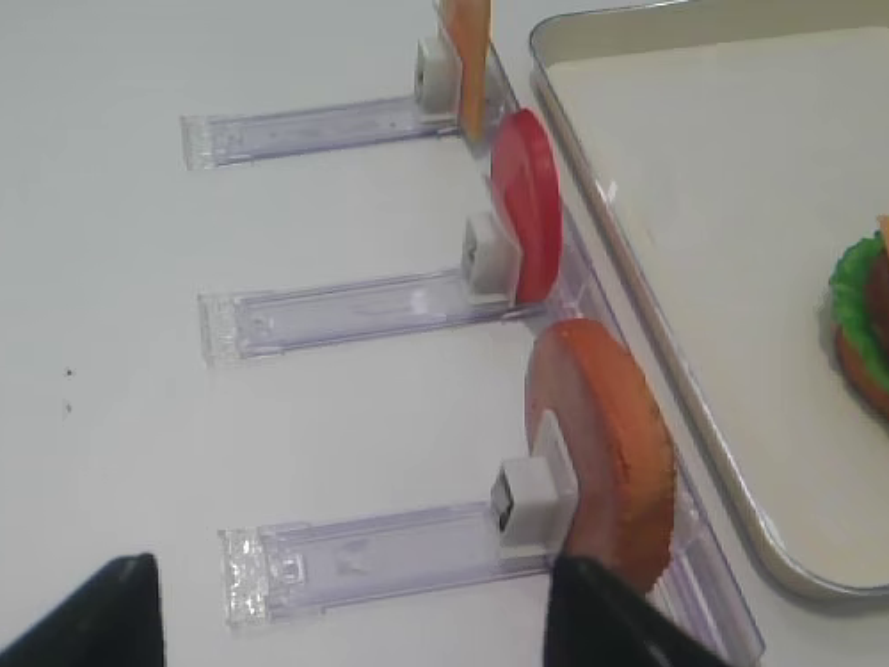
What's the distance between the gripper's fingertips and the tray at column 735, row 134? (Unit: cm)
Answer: It measures 44.6 cm.
